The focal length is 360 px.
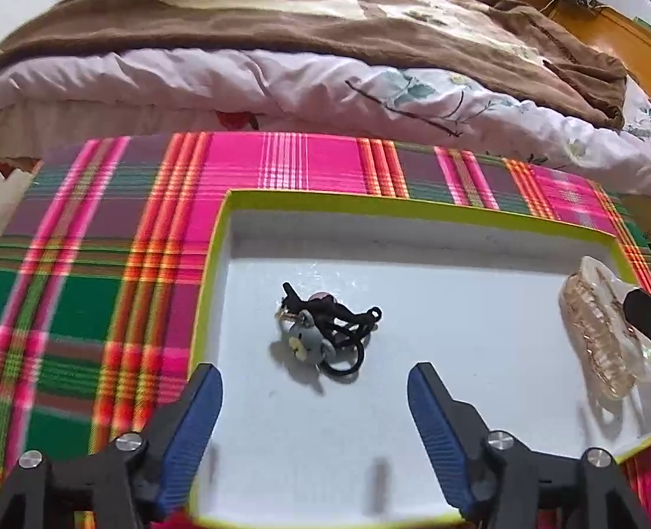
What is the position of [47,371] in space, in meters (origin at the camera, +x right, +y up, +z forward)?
(-0.136, -0.052, 0.133)

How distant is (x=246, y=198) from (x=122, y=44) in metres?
0.488

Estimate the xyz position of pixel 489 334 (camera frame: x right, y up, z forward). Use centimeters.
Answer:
(9.1, -3.8, 18.4)

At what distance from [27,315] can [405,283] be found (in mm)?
212

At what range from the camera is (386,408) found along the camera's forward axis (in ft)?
0.498

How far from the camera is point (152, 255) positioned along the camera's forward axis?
0.184 meters

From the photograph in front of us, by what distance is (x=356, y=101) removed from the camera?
483 millimetres

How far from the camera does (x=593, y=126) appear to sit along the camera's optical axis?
0.638 meters

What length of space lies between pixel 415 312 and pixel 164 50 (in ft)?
1.725

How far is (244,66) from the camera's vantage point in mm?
464

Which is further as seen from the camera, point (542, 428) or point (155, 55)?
point (155, 55)

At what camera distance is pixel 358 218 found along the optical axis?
19.3cm

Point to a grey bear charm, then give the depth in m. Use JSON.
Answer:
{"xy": [319, 337], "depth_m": 0.146}

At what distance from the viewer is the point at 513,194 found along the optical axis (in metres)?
0.271

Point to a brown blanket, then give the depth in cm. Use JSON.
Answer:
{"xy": [292, 16], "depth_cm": 61.7}

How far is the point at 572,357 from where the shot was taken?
18.1 centimetres

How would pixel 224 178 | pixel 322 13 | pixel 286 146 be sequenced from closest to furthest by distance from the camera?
pixel 224 178 < pixel 286 146 < pixel 322 13

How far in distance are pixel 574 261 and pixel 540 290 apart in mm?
51

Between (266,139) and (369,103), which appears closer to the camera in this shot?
(266,139)
